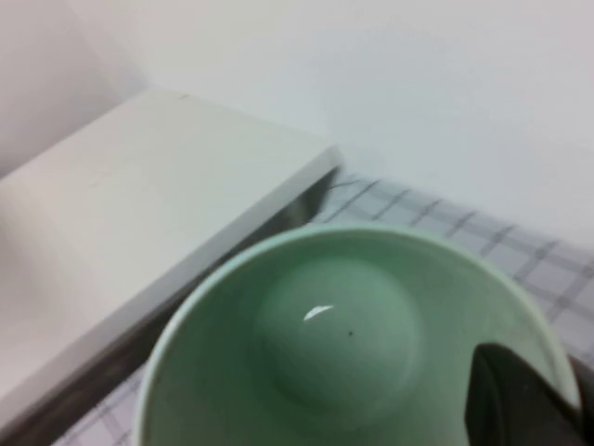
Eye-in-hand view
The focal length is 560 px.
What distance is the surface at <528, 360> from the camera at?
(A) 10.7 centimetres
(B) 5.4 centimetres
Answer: A
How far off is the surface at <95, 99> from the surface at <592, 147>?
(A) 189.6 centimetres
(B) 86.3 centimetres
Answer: B
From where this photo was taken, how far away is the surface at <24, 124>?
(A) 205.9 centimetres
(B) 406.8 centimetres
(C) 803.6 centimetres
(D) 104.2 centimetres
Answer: D
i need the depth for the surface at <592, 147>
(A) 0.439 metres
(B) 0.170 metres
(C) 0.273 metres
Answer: A
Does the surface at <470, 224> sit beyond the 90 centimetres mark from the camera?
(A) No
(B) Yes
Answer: A
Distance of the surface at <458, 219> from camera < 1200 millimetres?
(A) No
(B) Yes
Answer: B
